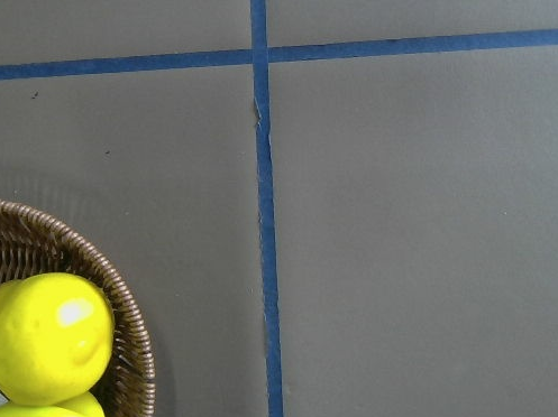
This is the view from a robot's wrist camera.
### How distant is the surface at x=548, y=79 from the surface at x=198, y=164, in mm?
238

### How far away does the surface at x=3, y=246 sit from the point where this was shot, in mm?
359

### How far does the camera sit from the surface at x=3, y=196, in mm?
368

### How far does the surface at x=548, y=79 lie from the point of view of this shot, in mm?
332

